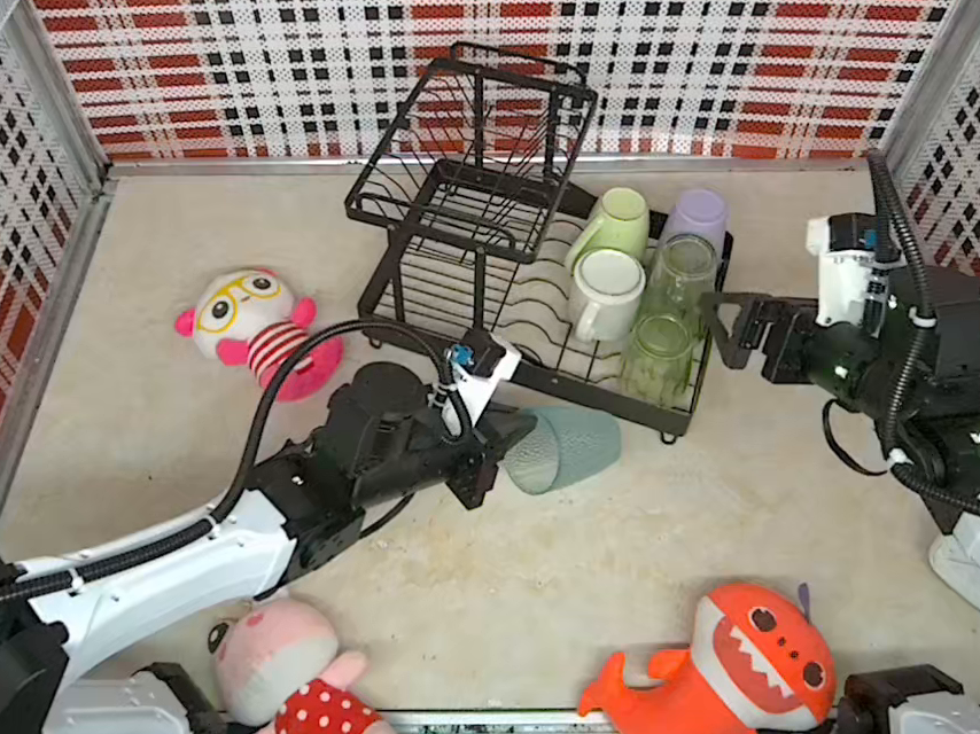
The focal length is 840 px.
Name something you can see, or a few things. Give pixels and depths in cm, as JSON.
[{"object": "white mug green handle", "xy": [621, 220], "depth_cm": 101.1}, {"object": "short green glass cup", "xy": [663, 381], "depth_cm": 93.5}, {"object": "tall green glass cup", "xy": [673, 313], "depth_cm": 92.6}, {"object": "lavender plastic cup", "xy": [698, 210], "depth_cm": 97.9}, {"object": "white mug red interior", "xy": [608, 284], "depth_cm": 96.6}, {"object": "pink bear plush toy", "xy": [282, 673], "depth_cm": 74.2}]
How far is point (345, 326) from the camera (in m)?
0.706
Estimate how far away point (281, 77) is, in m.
1.176
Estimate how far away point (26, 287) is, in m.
1.102
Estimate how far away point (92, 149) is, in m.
1.235
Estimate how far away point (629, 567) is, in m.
0.867
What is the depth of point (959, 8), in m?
1.058
